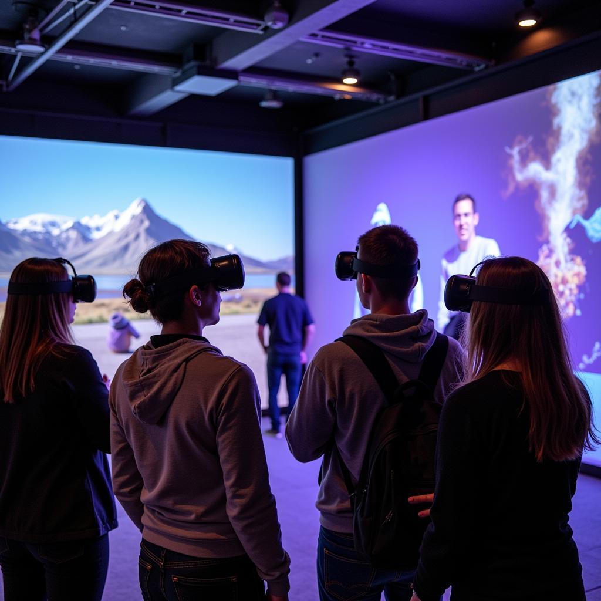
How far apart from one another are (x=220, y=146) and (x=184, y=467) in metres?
6.18

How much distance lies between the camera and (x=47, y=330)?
1.92m

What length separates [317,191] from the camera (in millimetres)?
7562

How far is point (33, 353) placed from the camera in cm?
186

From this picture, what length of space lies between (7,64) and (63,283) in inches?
182

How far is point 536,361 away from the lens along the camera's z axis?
1.37 metres

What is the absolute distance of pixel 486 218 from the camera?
17.6 feet

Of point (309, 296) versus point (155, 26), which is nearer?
point (155, 26)

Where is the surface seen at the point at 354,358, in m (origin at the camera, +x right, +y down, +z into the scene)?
(0.14, 0.15, 1.72)

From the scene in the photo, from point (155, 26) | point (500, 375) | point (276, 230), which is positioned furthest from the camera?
point (276, 230)

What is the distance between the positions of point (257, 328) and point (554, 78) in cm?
393

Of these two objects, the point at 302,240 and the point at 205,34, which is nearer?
the point at 205,34

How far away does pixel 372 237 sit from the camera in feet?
6.03

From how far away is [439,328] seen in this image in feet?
18.8

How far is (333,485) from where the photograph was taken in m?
1.79

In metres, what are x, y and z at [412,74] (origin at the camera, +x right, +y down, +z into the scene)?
(1.02, -2.06, 6.18)

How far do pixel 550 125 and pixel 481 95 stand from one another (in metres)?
0.83

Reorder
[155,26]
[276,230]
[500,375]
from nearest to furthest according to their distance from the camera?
1. [500,375]
2. [155,26]
3. [276,230]

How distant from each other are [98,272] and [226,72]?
2638 mm

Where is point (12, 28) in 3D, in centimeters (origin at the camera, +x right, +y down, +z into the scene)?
(-208, -196, 488)

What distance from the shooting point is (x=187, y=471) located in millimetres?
1483

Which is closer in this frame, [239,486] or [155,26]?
[239,486]

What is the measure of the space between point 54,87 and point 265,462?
231 inches
